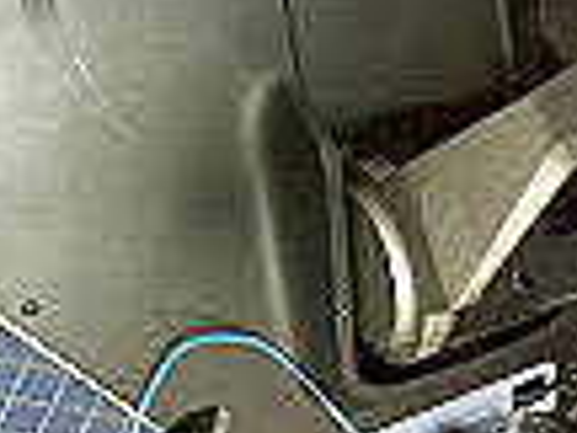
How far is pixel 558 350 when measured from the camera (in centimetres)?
42.4

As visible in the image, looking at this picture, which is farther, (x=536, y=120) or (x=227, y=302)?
(x=227, y=302)

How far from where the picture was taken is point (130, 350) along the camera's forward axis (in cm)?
28.7

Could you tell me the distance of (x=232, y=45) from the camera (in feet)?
0.924

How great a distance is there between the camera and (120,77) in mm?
263

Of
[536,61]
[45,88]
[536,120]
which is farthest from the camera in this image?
[536,61]

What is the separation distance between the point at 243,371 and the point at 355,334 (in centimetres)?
7.9

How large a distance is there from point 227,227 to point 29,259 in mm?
110

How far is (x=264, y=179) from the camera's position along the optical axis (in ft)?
0.961

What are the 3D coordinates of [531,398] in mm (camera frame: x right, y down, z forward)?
(217, 162, 418)

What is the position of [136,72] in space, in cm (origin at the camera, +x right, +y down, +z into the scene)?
(-8.3, -7.9, 26.6)

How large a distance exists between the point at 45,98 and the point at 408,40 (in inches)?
9.67

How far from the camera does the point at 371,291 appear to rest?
0.279 m

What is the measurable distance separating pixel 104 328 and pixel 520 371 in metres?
0.345

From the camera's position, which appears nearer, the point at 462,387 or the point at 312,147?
the point at 312,147

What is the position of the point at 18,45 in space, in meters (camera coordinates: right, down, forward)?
(-0.136, -0.086, 0.245)

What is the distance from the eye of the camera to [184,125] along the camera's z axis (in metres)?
0.278

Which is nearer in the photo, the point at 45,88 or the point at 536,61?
the point at 45,88

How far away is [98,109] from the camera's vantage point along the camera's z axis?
262 millimetres

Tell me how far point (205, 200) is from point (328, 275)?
8.8 centimetres

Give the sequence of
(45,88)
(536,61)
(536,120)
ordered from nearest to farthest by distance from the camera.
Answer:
(536,120)
(45,88)
(536,61)

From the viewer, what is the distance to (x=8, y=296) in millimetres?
258

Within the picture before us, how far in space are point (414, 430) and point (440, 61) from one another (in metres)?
0.290
